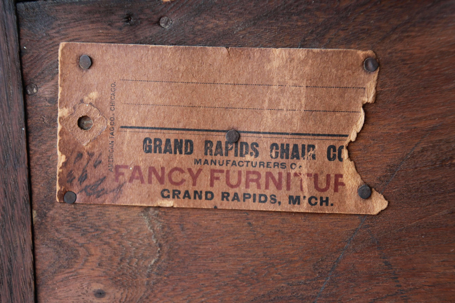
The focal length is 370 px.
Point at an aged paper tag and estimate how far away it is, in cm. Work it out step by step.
Position in the image: (197, 117)
Edges: (58, 121), (356, 133)
Apparent span = sqrt((356 - 58)^2 + (133 - 121)^2) = 298 px
Actual span ≈ 11.2 cm
Distance from the camera = focal length * actual span / apparent span = 370 * 11.2 / 298 = 13.9 cm
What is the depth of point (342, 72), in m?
0.138
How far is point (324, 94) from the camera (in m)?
0.138
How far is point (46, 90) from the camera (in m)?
0.142
